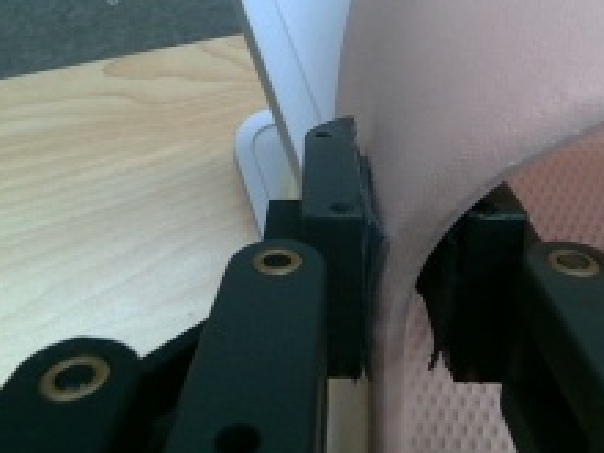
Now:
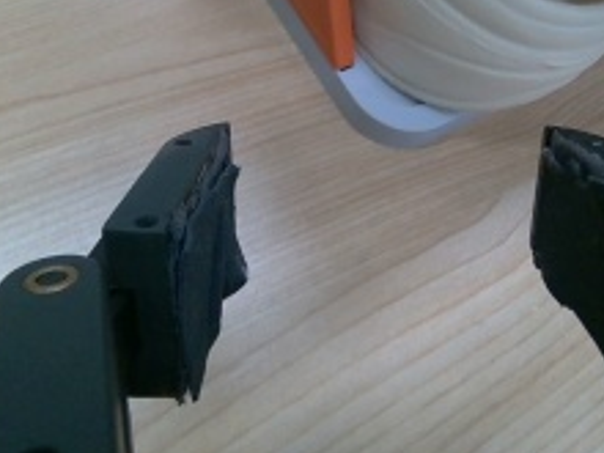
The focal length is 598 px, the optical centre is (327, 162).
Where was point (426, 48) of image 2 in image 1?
out of view
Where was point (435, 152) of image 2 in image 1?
out of view
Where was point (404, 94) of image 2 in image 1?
out of view
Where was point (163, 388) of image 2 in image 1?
on the gripper
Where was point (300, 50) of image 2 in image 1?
out of view
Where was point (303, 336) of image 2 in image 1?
out of view
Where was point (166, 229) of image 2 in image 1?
on the gripper
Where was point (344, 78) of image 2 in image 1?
out of view
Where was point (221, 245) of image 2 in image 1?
on the gripper
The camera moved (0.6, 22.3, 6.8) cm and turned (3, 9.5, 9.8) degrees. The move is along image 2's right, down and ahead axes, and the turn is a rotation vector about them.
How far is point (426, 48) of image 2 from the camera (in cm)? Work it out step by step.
Same point in image 1: out of view, so can't triangulate
Depth by eye ≈ 17.2 cm
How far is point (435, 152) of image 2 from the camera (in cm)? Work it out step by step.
Same point in image 1: out of view, so can't triangulate
Depth by eye ≈ 20.0 cm
